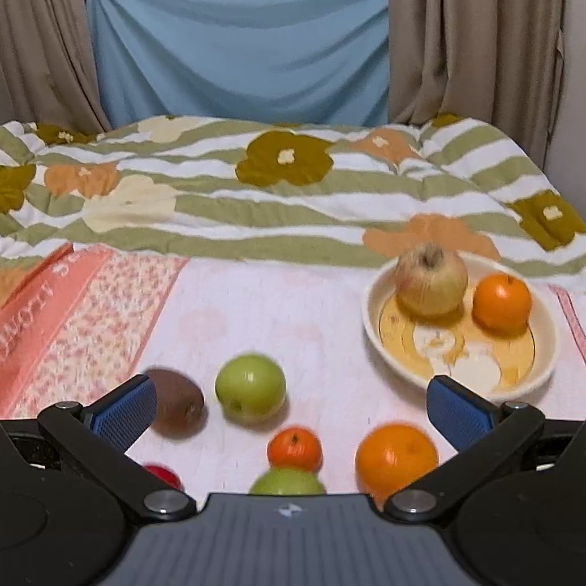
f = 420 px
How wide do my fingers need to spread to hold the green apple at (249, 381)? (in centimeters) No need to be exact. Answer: Around 5 cm across.
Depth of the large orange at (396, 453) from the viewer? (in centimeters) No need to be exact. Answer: Looks like 26 cm.
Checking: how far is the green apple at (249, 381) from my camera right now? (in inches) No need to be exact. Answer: It's 12 in away.
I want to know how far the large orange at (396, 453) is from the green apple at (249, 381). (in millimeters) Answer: That's roughly 120 mm.
